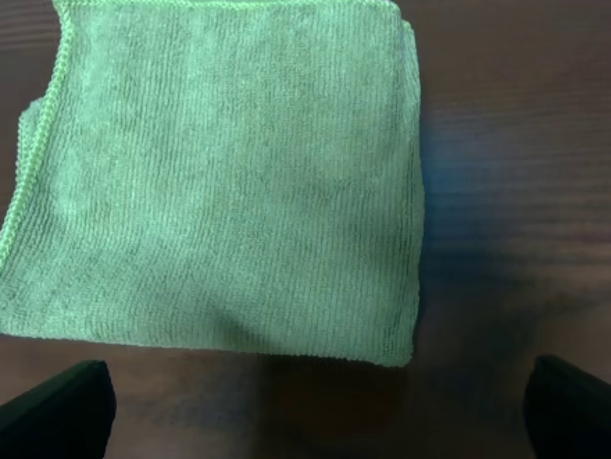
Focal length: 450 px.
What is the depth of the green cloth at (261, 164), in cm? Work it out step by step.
Real size ≈ 15.1 cm
Opposite edges: (19, 145), (419, 177)
Size in pixels = √((419 − 19)² + (177 − 145)²) = 401 px
Depth = focal length × real size / size in pixels = 450 × 15.1 / 401 = 16.9 cm
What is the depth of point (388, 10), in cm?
16.2
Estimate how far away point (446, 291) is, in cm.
18.0
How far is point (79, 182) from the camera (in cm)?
16.4
